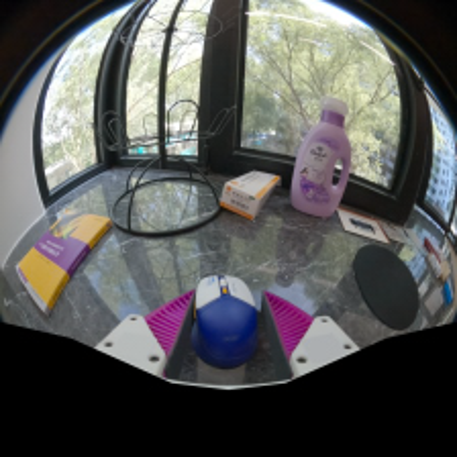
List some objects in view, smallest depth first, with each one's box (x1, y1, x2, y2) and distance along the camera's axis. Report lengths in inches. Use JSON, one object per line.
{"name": "white and orange box", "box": [220, 171, 282, 220], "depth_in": 12.7}
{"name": "purple detergent bottle", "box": [292, 96, 351, 218], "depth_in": 13.7}
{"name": "white card", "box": [337, 208, 390, 243], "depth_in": 14.1}
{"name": "black wire rack", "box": [96, 0, 237, 237], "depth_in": 16.2}

